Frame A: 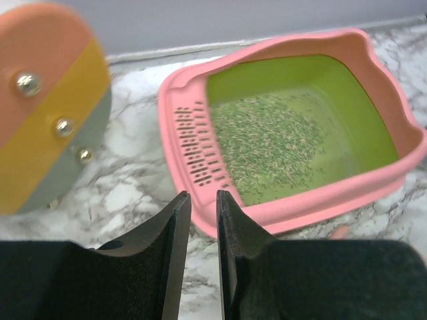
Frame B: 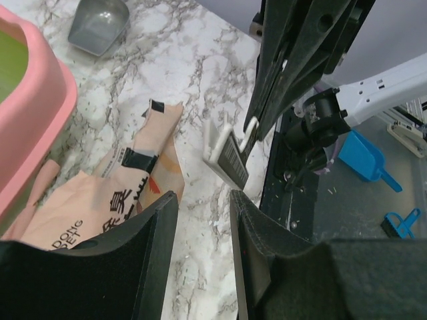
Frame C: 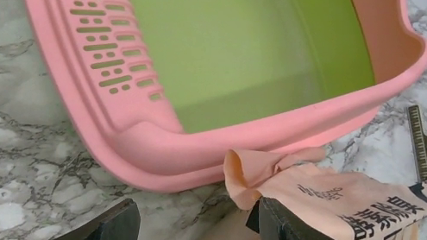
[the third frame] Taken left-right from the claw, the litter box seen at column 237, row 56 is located 3.8 cm right.
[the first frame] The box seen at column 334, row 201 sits 33.1 cm from the camera.
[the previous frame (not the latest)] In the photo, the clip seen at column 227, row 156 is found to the right of the gripper.
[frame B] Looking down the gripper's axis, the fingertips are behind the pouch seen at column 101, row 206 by 4.4 cm.
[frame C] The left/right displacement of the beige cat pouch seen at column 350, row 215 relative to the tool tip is 9.1 cm right.
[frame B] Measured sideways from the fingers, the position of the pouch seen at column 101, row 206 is 9.9 cm left.
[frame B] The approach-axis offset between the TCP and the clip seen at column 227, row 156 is 2.2 cm.
